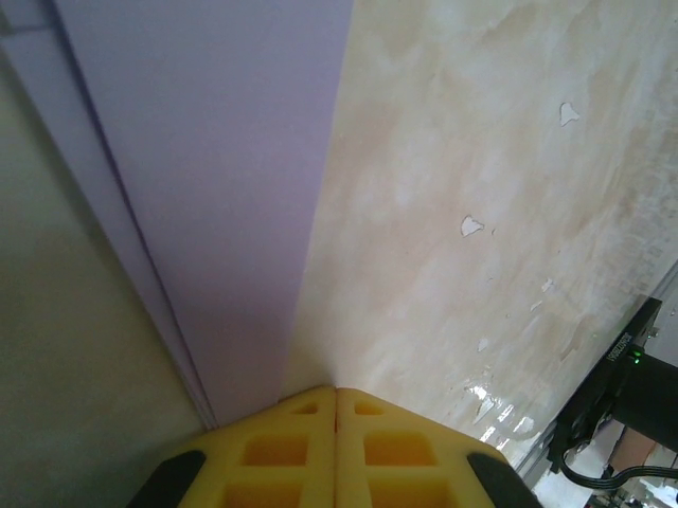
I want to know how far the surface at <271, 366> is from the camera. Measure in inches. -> I'd say 3.0 inches.
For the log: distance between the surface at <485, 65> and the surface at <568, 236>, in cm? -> Just about 10.4 centimetres.
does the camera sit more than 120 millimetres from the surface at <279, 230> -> no
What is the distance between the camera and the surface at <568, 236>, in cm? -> About 16.6 centimetres from the camera.
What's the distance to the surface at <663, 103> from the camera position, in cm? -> About 19.1 centimetres.
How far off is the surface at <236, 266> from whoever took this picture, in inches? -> Approximately 2.5 inches.
